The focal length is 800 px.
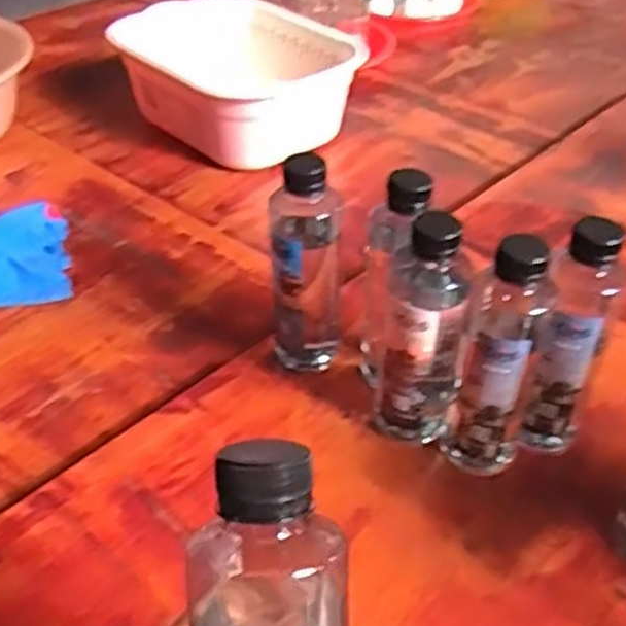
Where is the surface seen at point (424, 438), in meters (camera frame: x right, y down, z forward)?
(0.084, 0.094, 0.599)

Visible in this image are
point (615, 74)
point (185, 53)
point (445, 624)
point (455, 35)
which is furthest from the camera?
point (455, 35)

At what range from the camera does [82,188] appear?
36.01 inches

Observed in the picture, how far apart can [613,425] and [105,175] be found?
631 millimetres

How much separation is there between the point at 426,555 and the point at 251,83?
699 millimetres

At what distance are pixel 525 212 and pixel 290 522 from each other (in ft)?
2.20

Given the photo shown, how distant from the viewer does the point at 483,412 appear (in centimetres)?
52.9

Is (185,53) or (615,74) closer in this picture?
(185,53)

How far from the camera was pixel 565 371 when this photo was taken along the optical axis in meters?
0.54

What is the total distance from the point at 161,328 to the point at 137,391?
0.08 metres

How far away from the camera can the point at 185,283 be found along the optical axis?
776mm

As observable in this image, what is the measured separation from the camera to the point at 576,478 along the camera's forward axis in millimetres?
567

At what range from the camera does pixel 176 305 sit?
0.75 m

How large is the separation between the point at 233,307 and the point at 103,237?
7.17 inches

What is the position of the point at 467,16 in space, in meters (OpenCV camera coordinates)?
(0.258, -0.492, 1.354)

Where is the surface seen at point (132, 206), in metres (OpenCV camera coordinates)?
(-0.200, -0.117, 0.885)

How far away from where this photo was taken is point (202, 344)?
70.6 centimetres

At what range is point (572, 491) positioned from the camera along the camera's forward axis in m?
0.56

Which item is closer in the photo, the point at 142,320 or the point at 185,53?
the point at 142,320

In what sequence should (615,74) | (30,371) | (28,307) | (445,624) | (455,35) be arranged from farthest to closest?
1. (455,35)
2. (615,74)
3. (28,307)
4. (30,371)
5. (445,624)

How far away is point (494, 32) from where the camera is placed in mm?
1324

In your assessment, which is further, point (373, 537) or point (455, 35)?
point (455, 35)

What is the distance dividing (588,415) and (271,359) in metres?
0.26
